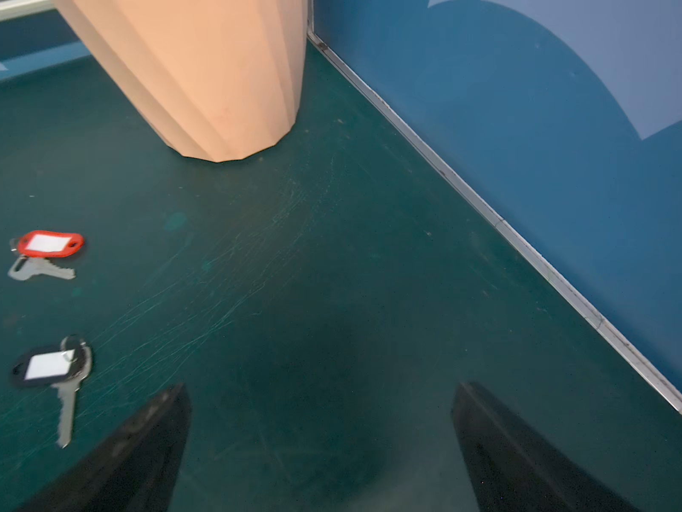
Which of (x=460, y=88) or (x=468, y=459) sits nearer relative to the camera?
(x=468, y=459)

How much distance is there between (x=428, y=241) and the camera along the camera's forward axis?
10.19 inches

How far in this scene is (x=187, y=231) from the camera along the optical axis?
0.245 metres

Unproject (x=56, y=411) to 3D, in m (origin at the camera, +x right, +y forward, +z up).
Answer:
(-0.185, 0.171, -0.094)

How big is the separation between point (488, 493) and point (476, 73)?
0.878ft

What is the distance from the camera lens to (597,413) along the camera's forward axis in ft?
0.664

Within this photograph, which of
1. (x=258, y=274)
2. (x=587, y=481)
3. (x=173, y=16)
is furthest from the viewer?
(x=258, y=274)

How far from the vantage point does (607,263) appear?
22.2 centimetres

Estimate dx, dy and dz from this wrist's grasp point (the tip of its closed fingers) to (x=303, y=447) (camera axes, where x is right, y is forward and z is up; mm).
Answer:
(-15, 81, -61)

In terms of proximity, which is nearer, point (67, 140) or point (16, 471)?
point (16, 471)

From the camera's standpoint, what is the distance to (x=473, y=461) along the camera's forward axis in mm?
90

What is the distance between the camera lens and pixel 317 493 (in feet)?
0.549

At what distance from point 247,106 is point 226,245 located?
4.35 inches

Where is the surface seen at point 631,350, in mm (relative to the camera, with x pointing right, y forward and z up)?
(203, 223, -62)

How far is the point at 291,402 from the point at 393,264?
0.127 meters

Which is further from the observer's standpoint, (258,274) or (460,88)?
(460,88)

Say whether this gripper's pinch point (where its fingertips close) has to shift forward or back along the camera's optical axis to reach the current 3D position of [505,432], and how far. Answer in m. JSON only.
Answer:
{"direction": "back", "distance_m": 0.018}

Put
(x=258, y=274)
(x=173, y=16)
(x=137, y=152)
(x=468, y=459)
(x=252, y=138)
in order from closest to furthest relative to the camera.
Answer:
(x=468, y=459) < (x=173, y=16) < (x=258, y=274) < (x=252, y=138) < (x=137, y=152)

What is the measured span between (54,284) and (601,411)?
0.405 m

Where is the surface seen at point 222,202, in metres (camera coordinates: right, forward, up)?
(-0.113, 0.261, 0.047)

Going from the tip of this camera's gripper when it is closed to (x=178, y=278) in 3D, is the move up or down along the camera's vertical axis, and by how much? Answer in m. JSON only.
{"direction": "up", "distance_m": 0.032}

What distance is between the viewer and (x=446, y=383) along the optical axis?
0.669ft

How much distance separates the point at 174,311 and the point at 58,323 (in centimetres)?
8.6

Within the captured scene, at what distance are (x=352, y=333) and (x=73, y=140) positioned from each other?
360 mm

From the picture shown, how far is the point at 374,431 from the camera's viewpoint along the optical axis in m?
0.186

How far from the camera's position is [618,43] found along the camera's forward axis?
17.0cm

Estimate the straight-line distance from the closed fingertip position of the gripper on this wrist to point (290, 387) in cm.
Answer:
10.6
